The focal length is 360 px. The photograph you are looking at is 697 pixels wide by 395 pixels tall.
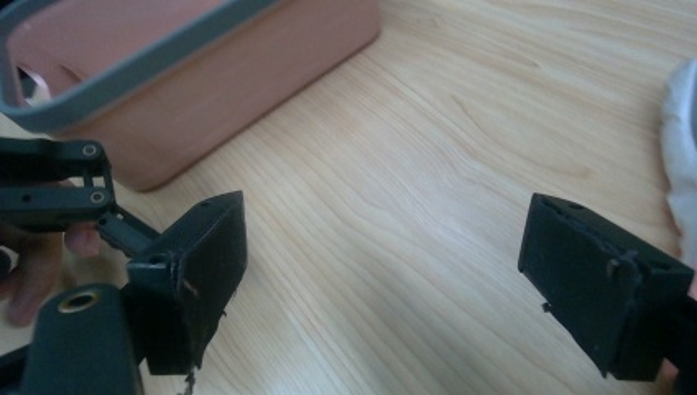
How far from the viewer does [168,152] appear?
243 millimetres

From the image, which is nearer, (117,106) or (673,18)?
(117,106)

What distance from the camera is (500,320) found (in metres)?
0.164

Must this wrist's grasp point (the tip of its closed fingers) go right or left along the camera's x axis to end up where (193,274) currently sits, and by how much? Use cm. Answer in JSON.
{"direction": "left", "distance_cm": 3.8}

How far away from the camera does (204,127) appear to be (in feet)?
0.818

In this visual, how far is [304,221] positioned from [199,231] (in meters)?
0.144

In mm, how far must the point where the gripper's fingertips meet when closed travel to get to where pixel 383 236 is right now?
90

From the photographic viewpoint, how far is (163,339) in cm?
6.7

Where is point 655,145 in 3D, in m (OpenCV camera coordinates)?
(0.169, -0.028, 0.195)

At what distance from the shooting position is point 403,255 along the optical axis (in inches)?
7.55

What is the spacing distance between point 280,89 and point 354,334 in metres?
0.185

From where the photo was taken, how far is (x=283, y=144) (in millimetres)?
258

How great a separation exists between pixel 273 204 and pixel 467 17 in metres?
0.222

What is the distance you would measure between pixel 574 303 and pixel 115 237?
16.2cm

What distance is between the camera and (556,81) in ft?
0.772

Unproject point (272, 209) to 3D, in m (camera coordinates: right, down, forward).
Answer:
(-0.048, 0.008, 0.228)

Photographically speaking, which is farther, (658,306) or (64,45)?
(64,45)

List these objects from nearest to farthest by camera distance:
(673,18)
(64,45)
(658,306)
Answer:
1. (658,306)
2. (673,18)
3. (64,45)

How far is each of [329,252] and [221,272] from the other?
0.125 meters

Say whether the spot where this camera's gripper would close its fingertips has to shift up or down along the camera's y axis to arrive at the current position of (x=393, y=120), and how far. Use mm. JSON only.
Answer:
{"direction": "up", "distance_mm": 59}

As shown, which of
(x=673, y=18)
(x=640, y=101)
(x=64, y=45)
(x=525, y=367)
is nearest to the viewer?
(x=525, y=367)

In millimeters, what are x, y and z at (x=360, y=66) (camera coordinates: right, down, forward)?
(10, -105, 288)

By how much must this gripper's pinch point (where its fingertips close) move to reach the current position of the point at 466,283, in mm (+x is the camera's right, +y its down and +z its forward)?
(50, 36, 64)

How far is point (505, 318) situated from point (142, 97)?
22.8 cm

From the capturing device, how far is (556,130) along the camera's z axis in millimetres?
215

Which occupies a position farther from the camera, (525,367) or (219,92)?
(219,92)

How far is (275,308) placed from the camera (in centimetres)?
19.1
